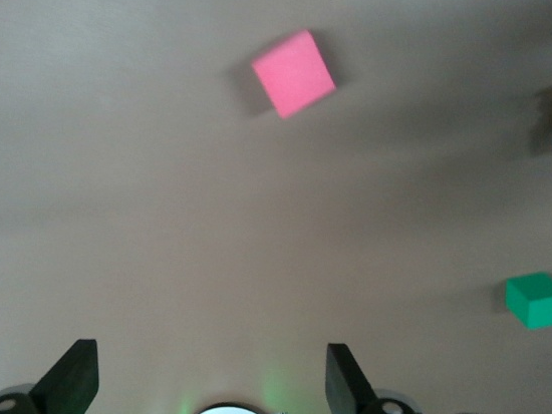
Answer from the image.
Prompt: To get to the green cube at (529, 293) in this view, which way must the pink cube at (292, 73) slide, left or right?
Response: right

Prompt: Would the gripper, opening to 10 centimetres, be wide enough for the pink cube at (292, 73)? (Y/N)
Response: Y

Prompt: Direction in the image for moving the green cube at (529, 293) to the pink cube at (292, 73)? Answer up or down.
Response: up

